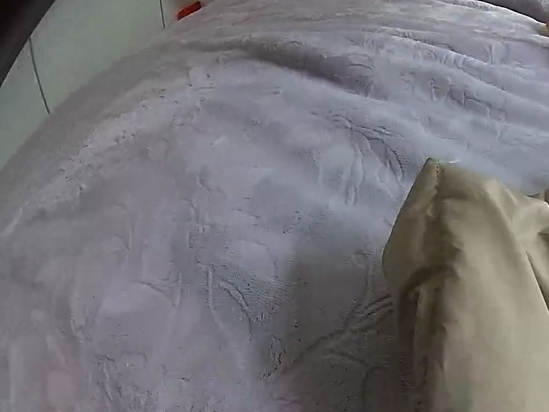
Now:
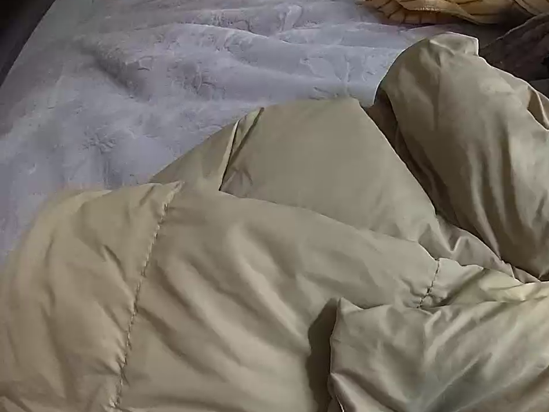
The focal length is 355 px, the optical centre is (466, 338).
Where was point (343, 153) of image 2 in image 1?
out of view
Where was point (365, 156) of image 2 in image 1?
out of view
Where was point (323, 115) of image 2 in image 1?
out of view
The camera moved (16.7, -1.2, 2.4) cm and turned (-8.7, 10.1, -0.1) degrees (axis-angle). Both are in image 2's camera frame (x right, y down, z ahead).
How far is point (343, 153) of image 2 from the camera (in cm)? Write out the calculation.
Match in image 1: out of view, so can't triangulate
Depth by eye ≈ 11.7 cm
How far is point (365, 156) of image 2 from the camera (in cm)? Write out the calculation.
Match in image 1: out of view, so can't triangulate
Depth by eye ≈ 11.9 cm
